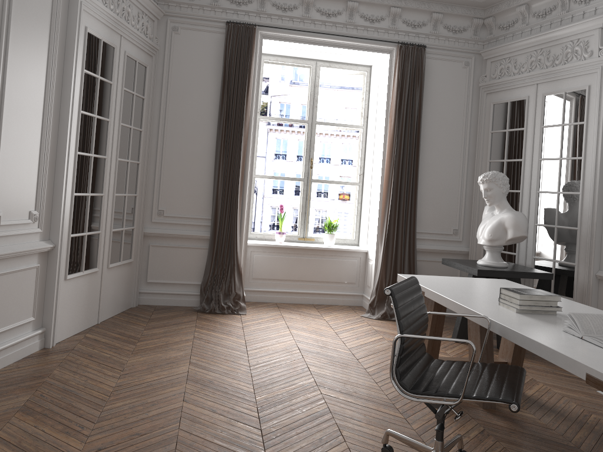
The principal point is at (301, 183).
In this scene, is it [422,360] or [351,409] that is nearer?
[422,360]

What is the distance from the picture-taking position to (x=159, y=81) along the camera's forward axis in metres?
5.64

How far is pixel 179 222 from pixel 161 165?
0.65 metres

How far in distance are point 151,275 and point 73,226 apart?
156cm

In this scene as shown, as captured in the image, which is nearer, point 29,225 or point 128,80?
point 29,225

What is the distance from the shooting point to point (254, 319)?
17.4ft

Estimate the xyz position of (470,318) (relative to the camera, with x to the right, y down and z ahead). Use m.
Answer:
(0.92, 0.73, 2.84)

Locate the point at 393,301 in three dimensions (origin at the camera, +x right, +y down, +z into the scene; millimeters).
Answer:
(407, 519, 2300)

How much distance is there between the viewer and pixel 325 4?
5.91 meters

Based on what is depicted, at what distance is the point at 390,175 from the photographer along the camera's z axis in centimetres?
592

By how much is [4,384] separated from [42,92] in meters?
1.98

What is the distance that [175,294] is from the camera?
5.62m

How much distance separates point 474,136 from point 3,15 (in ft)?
16.2

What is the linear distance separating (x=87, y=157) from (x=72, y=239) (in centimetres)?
68

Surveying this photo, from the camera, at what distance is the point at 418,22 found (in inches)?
239

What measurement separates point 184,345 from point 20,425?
5.32 ft

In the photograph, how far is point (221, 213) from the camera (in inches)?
222

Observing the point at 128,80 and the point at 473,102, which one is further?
the point at 473,102

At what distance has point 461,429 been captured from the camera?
3.05 metres

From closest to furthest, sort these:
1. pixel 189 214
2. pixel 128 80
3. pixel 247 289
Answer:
pixel 128 80
pixel 189 214
pixel 247 289

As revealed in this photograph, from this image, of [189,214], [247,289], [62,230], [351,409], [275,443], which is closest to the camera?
[275,443]

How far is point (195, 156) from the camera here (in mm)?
5696

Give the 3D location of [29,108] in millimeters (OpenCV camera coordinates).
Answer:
(-1895, -523, 3622)
